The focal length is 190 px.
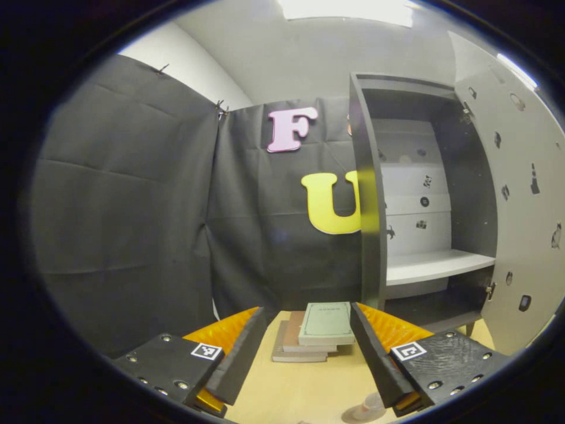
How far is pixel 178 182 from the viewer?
746 millimetres

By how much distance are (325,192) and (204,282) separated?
74.7 cm

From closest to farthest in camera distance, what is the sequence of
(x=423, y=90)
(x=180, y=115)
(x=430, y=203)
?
(x=423, y=90) < (x=430, y=203) < (x=180, y=115)

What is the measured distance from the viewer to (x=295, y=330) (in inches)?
21.15

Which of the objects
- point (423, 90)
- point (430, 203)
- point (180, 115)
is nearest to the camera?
point (423, 90)

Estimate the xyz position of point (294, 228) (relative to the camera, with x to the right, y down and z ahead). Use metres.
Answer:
(0.052, 0.081, 0.822)

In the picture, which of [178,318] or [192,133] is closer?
[178,318]

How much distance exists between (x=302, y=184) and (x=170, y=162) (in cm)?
61.4

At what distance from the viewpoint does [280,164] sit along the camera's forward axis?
0.896m

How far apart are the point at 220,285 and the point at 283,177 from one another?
2.276ft

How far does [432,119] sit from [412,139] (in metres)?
0.137

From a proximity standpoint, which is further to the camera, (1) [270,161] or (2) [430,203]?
(1) [270,161]

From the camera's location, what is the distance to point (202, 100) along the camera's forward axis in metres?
0.844

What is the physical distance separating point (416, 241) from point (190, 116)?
47.01 inches

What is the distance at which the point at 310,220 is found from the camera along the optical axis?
0.806 m

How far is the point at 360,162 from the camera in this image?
50.9cm

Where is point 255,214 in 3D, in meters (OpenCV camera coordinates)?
(-0.131, 0.011, 0.889)

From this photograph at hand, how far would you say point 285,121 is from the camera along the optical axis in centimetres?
94.3

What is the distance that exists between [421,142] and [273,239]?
0.788 meters

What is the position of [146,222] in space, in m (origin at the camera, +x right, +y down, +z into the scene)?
(-0.523, 0.040, 0.579)

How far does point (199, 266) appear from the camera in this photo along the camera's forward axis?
31.43 inches

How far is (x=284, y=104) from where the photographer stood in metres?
0.981

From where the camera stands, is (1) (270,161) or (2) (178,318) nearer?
(2) (178,318)
